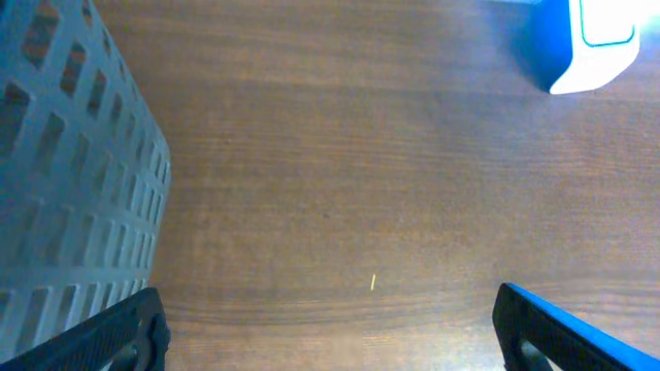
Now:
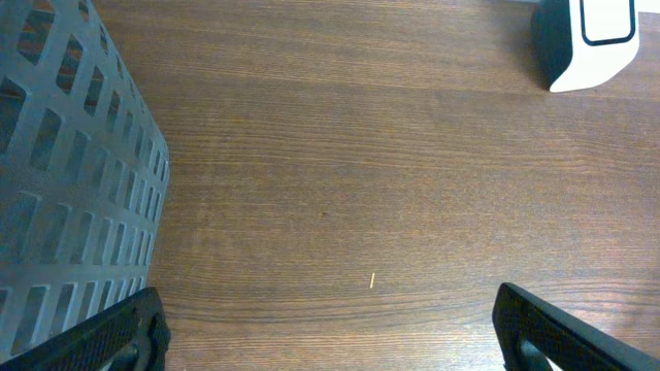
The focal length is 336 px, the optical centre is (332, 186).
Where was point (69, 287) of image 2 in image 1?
[72, 288]
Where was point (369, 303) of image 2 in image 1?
[370, 305]
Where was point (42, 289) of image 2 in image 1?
[45, 290]
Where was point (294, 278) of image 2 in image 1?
[295, 280]
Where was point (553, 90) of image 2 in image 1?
[553, 92]
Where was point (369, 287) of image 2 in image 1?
[370, 288]
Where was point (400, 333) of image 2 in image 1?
[401, 335]
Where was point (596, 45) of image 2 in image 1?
[596, 48]
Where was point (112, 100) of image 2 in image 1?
[115, 103]
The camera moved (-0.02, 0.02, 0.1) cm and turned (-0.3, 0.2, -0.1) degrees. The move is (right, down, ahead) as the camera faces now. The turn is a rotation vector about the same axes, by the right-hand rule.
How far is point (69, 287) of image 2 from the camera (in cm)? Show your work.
Match in image 1: (72, 288)
Lens distortion: small
With the camera's turn undone = (72, 288) rotated by (0.3, -0.2, 0.1) degrees = (70, 286)
Disparity in x = 70 - 69 = 1 px, too small to triangulate
Estimated depth: about 18.3 cm
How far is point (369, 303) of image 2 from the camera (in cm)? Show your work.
Match in image 1: (370, 305)
Lens distortion: small
With the camera's turn undone = (370, 305) rotated by (0.3, -0.2, 0.1) degrees = (369, 303)
Disparity in x = 369 - 369 = 0 px, too small to triangulate
Estimated depth: about 34.5 cm
